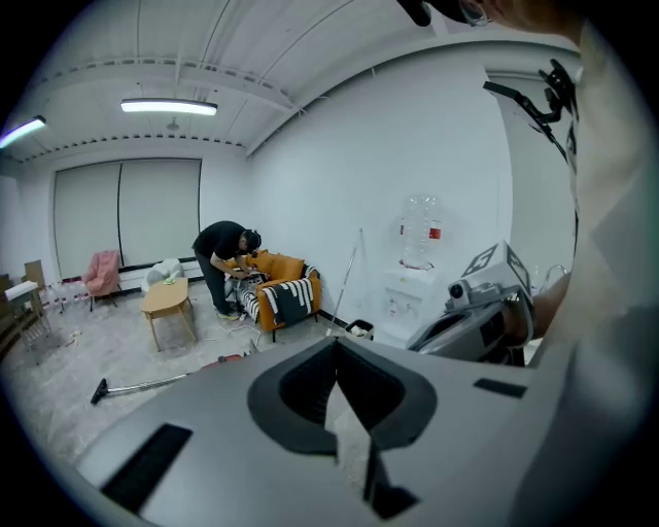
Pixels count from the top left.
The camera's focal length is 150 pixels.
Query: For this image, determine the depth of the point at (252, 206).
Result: Its depth is about 299.4 centimetres.
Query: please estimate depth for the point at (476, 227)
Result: Its depth is about 75.9 centimetres.
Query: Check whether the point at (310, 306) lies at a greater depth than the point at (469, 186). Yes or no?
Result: yes
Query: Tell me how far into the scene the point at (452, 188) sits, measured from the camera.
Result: Maybe 81.6 centimetres.
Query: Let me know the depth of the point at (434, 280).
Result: I'd estimate 79.8 centimetres.
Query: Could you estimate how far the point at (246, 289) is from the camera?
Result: About 161.6 centimetres from the camera.
